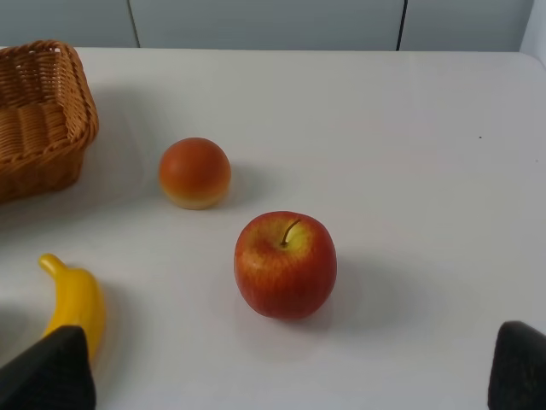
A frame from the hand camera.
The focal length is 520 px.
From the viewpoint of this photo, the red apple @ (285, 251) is 372 mm away.
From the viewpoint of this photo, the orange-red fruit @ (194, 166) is 455 mm away.
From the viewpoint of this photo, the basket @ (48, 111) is 565 mm away.
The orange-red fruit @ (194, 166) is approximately 63 mm in width.
